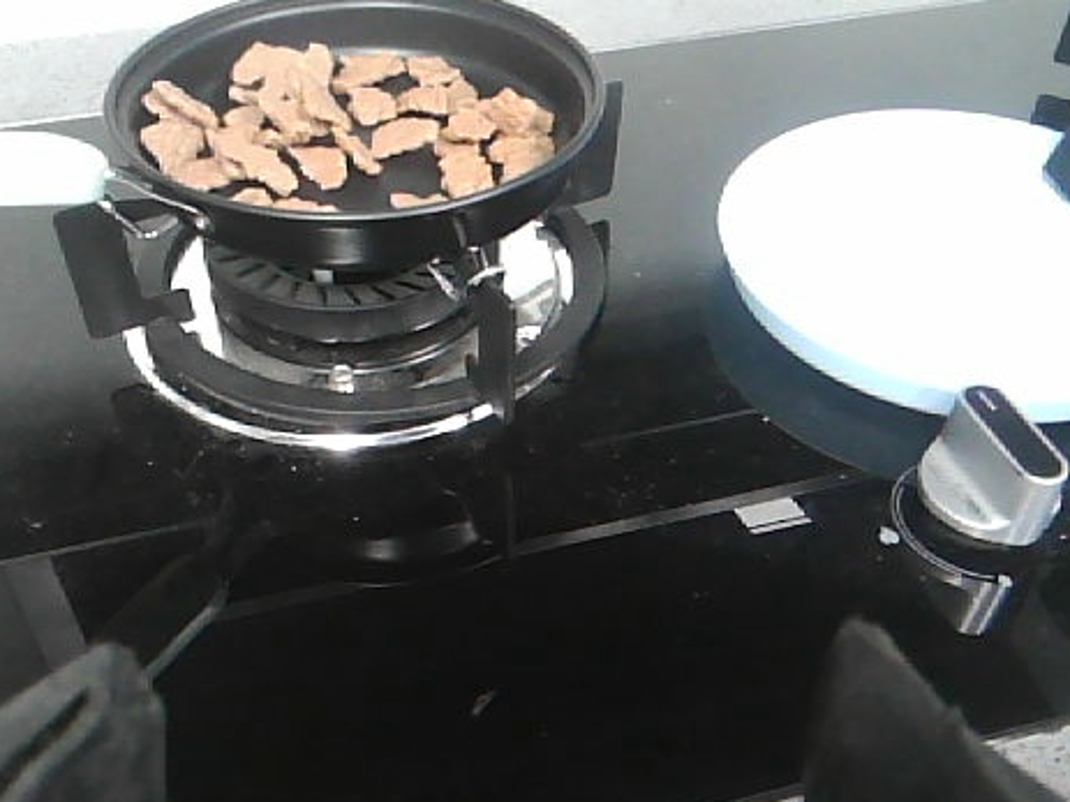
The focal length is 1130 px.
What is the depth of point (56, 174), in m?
0.311
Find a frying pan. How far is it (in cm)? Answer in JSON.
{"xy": [502, 45], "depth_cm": 42.6}
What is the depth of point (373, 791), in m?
0.297
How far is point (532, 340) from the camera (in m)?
0.411
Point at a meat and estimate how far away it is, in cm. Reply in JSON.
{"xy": [405, 132], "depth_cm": 39.6}
